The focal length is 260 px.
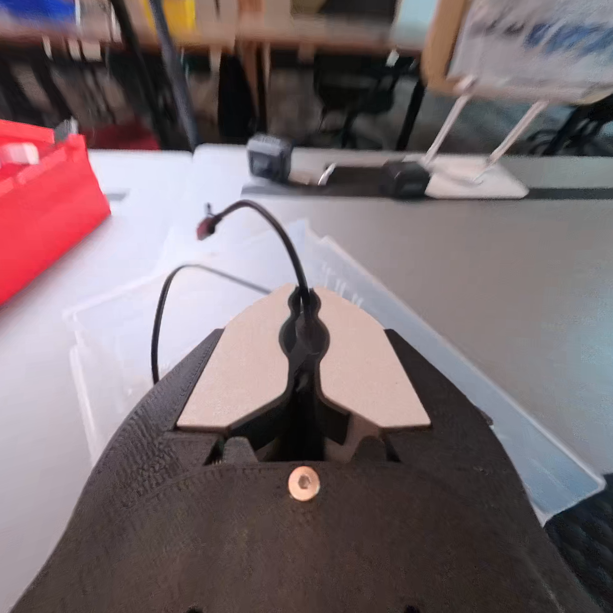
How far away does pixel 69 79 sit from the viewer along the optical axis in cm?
172.8

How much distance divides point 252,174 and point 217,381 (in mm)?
507

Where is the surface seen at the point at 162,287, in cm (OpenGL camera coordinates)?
(-12.9, 1.7, -23.1)

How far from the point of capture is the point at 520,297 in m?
0.356

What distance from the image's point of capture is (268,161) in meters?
0.462

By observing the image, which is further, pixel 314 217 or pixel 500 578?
pixel 314 217

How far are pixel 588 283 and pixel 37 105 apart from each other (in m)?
2.839

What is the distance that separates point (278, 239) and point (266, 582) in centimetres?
35.1

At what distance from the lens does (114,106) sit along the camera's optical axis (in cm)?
216.1

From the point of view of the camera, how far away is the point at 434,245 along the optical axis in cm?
41.2

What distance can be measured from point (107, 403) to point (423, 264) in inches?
16.67

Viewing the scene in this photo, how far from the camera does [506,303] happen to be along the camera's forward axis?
349mm

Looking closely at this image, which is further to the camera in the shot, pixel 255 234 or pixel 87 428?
pixel 255 234

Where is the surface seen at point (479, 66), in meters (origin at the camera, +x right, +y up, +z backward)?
(0.262, 0.363, -0.389)

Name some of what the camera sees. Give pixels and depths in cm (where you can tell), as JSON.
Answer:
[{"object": "clear plastic bin", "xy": [381, 298]}, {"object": "dark plug", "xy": [206, 227]}, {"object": "red bin", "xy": [43, 212], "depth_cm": 32.6}, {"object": "white stand", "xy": [471, 179], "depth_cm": 53.3}, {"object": "white table", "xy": [139, 185], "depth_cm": 47.6}, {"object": "grey mat", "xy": [481, 265], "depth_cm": 39.1}]

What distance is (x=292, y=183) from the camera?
0.499 metres

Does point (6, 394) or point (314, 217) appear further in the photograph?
point (314, 217)

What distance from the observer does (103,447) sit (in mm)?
227
